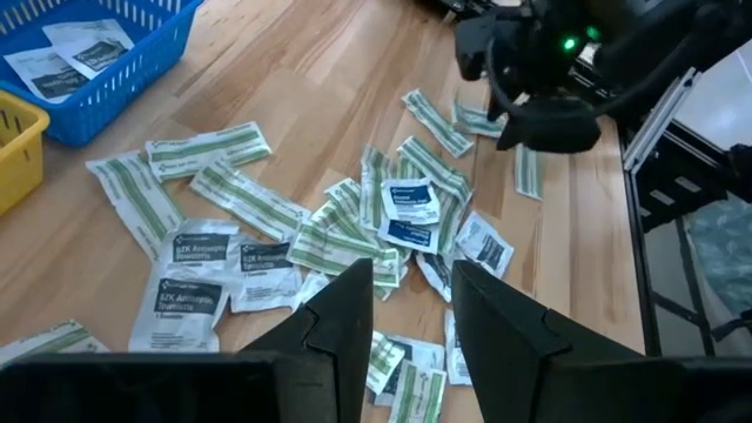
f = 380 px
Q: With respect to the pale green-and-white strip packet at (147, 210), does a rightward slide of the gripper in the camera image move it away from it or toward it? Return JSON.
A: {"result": "away from it"}
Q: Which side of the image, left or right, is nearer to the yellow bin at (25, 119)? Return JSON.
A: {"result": "left"}
